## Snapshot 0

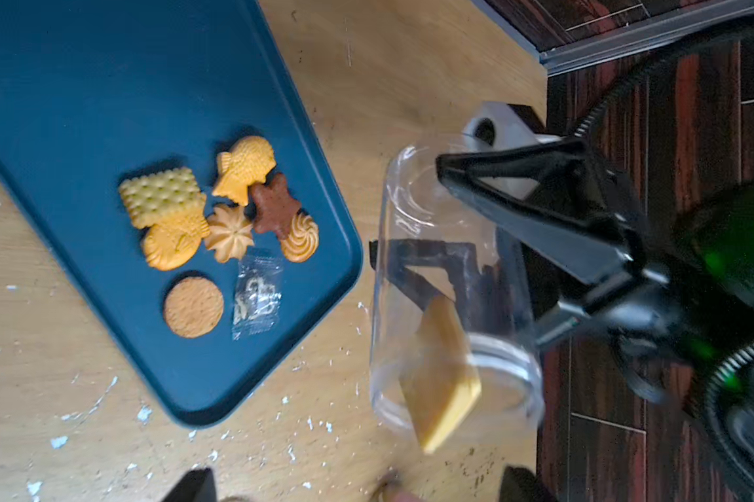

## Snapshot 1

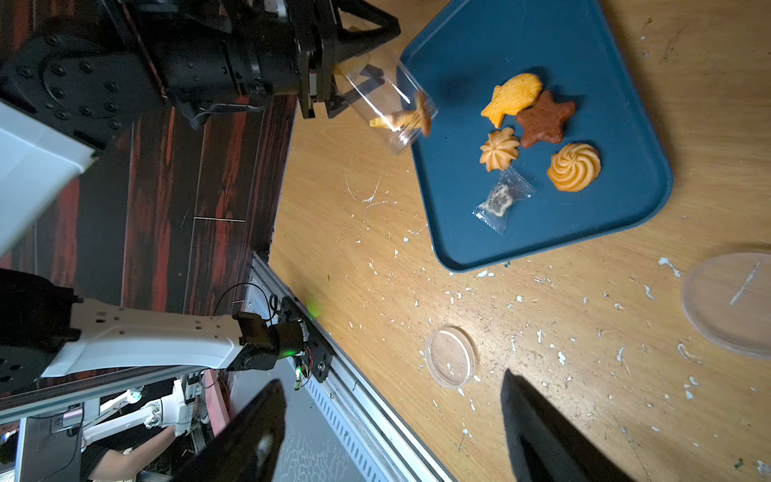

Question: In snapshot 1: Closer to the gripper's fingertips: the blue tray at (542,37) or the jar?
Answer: the jar

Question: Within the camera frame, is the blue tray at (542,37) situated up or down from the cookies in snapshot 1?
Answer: up

